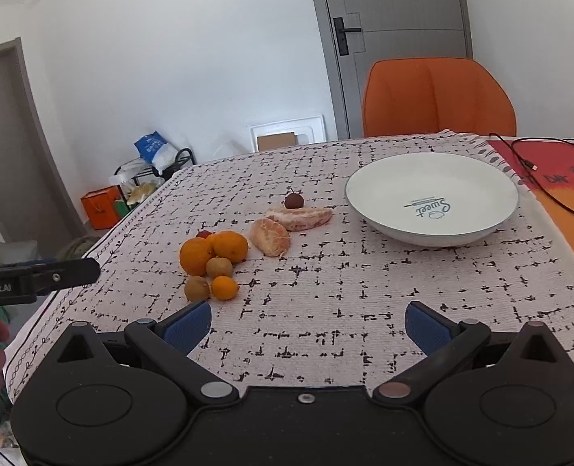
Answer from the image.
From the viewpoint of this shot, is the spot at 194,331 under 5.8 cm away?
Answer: no
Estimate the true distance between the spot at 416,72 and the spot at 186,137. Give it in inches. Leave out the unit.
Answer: 66
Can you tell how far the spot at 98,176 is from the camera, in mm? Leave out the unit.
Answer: 2285
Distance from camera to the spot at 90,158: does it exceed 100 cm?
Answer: yes
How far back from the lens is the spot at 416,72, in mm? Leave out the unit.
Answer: 750
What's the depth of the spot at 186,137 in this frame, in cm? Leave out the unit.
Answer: 199
